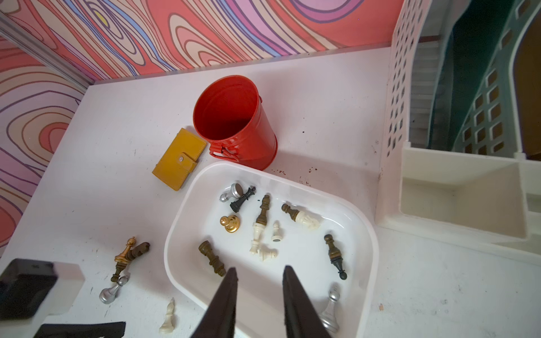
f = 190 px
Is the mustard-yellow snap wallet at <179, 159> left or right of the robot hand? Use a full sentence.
Relative to the gripper, the mustard-yellow snap wallet at <179, 159> is on the left.

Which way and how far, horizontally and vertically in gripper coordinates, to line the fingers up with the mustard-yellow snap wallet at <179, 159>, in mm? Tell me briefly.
Move the gripper 163mm left and 64mm down.

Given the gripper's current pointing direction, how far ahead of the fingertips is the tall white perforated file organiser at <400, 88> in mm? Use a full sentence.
Along the tool axis, the tall white perforated file organiser at <400, 88> sits beyond the tool tip by 191mm.

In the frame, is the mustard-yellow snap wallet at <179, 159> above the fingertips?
Yes.

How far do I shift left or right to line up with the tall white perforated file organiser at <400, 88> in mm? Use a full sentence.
In the left-right direction, the tall white perforated file organiser at <400, 88> is displaced from the claw by 172mm right.

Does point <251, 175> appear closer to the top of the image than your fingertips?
Yes.

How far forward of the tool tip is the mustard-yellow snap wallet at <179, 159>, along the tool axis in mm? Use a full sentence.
In the pointing direction, the distance still to close between the jaws and the mustard-yellow snap wallet at <179, 159> is 275mm.

